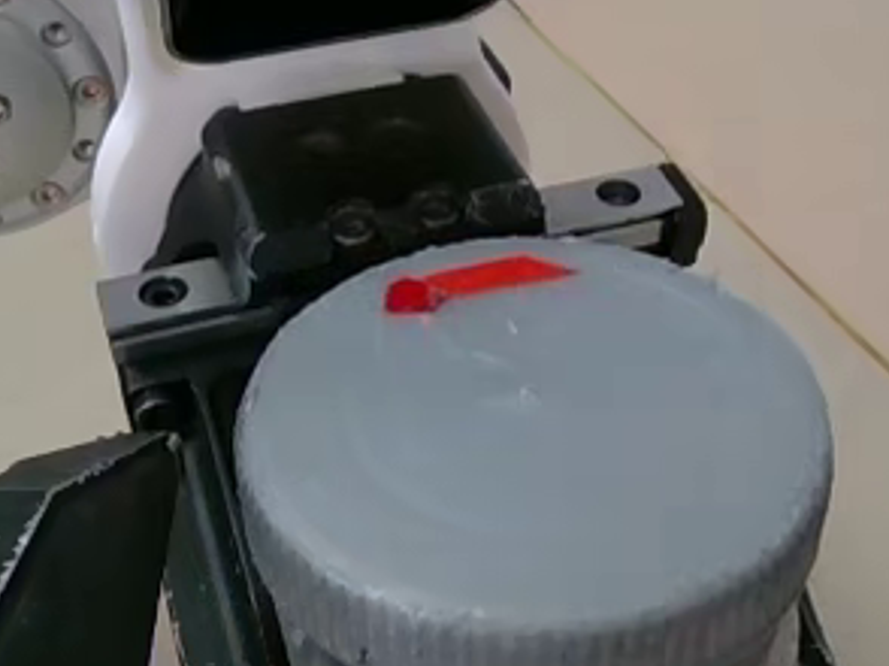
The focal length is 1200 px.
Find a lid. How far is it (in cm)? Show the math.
Location: (536, 497)
Opposite edges: (243, 476), (830, 476)
Apparent span = 830 - 243 = 587 px
True span ~ 4.6 cm
Distance = focal length * true span / apparent span = 1200 * 4.6 / 587 = 9.4 cm
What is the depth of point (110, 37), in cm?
20.7
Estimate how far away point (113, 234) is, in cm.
17.2
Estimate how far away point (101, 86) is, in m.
0.212
